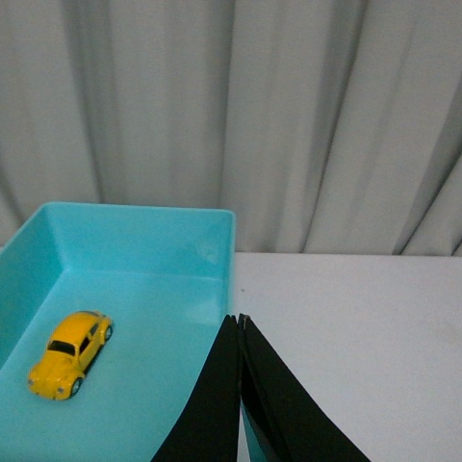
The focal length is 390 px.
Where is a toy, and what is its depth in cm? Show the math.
Position in the image: (76, 341)
Edge pixels: (44, 396), (96, 310)
Size in the image = sqrt((96 - 44)^2 + (396 - 310)^2) = 100 px
Real size: about 9.4 cm
Distance = focal length * real size / size in the image = 390 * 9.4 / 100 = 36.7 cm
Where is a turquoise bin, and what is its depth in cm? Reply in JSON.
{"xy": [62, 252], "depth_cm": 50.8}
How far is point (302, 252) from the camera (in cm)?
56.9
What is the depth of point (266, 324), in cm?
44.8
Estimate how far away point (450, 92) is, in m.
0.407
